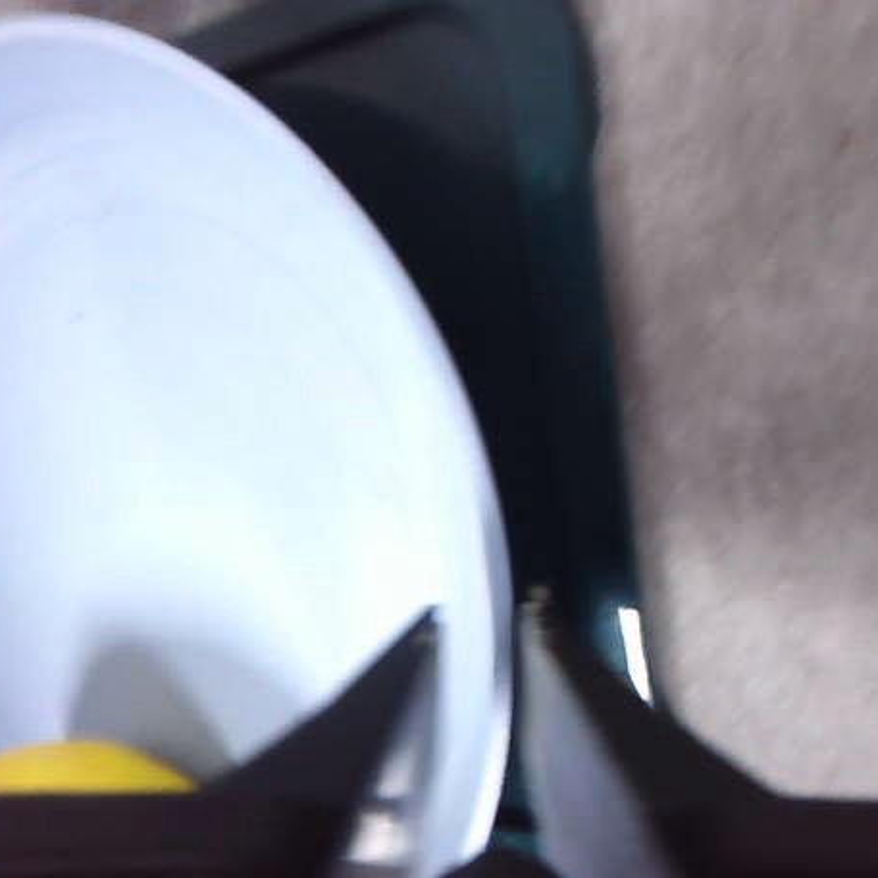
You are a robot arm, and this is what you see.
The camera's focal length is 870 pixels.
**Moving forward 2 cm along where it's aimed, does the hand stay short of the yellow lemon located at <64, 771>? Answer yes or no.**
yes

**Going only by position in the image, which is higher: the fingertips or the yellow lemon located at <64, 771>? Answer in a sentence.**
The fingertips are higher in the image.

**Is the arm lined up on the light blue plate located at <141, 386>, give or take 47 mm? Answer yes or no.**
no

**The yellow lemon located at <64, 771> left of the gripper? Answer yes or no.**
yes

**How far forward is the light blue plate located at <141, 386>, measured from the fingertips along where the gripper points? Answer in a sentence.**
The axial distance from the jaws to the light blue plate located at <141, 386> is 65 mm.

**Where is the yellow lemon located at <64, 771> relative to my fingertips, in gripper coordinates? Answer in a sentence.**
In the end effector's own frame, reaching the yellow lemon located at <64, 771> takes a move of 98 mm left, 69 mm down and 49 mm forward.

